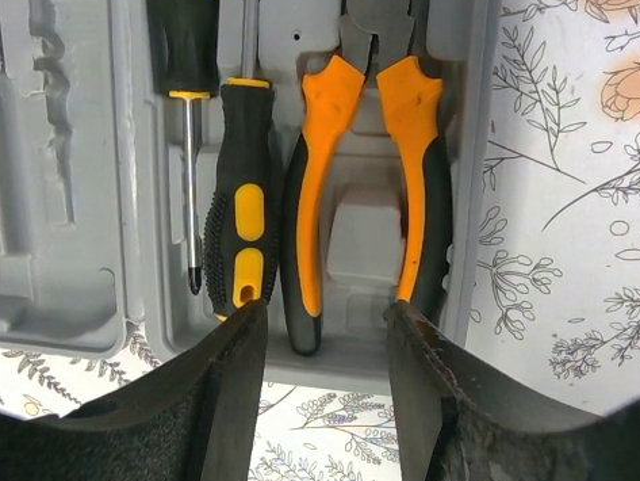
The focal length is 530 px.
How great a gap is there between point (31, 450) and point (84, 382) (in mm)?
230

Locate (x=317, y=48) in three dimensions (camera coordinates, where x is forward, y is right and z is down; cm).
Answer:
(17.5, -0.1, -6.3)

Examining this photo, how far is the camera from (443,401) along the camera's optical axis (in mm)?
78

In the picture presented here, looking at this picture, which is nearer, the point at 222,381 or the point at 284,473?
the point at 222,381

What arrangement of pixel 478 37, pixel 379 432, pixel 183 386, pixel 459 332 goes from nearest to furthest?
1. pixel 183 386
2. pixel 478 37
3. pixel 459 332
4. pixel 379 432

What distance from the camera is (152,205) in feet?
0.649

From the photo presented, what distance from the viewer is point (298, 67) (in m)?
0.177

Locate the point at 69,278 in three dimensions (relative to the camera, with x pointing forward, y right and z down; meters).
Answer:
(0.228, -0.107, 0.016)

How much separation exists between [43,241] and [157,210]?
0.063 m

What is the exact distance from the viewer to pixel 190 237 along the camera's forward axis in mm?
199

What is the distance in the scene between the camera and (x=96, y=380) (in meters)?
0.245

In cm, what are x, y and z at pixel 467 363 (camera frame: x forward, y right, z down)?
(9.6, 2.7, 2.3)

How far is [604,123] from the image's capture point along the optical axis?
18.2 centimetres

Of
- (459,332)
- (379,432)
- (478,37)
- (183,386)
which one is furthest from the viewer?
(379,432)

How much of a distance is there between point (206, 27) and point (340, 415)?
0.161m

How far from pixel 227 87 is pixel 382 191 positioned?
6.4cm

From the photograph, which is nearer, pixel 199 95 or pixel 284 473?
pixel 199 95

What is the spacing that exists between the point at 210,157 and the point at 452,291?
9.8cm

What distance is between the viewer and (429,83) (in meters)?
0.166

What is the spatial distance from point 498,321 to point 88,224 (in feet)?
0.556

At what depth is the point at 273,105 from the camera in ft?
0.602

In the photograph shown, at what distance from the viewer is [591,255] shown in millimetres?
192

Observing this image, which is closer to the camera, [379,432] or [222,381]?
[222,381]
